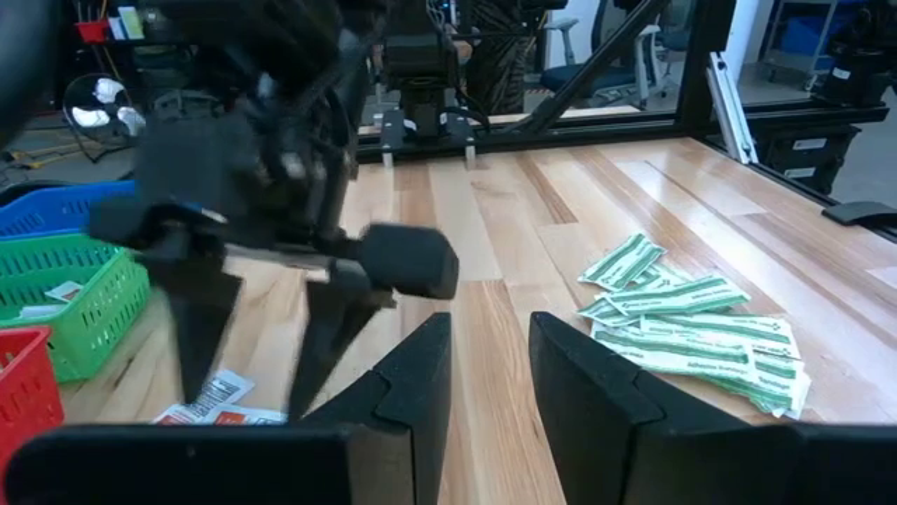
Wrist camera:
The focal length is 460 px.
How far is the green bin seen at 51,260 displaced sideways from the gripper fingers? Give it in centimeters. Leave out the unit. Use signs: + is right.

-30.9

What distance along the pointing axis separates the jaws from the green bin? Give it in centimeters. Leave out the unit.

21.6

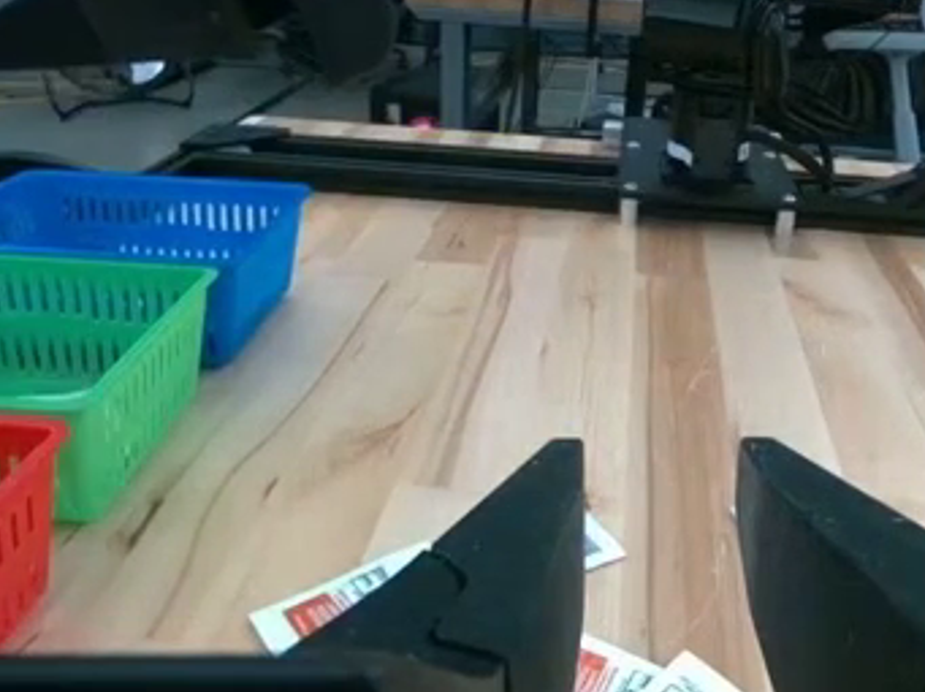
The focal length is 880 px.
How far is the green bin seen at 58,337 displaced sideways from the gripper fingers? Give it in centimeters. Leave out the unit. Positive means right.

-23.7

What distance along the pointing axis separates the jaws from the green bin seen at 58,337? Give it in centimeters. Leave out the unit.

25.3

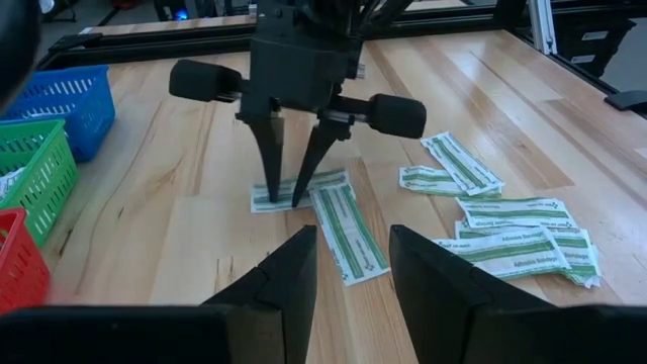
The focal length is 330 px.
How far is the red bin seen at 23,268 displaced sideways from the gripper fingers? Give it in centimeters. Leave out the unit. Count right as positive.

-19.8

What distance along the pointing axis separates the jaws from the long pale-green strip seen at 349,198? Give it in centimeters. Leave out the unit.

16.4

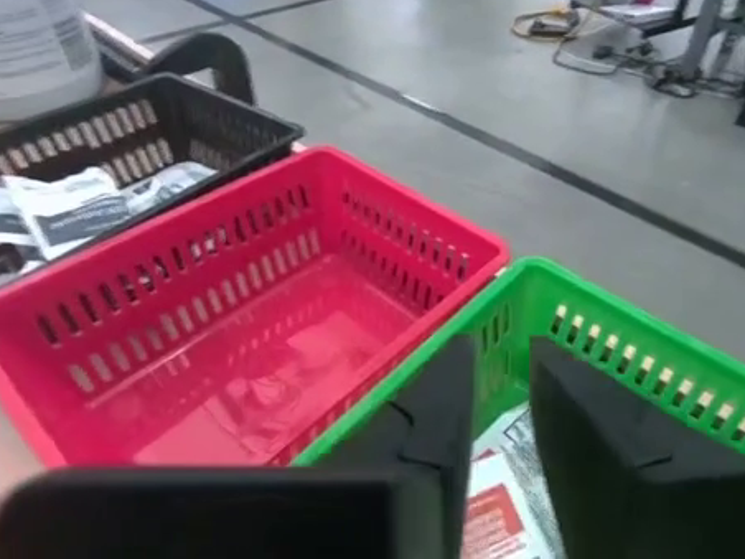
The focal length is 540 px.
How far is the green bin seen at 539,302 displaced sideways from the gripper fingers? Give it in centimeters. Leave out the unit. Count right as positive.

2.3

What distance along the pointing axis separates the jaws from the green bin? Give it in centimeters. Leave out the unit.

8.7

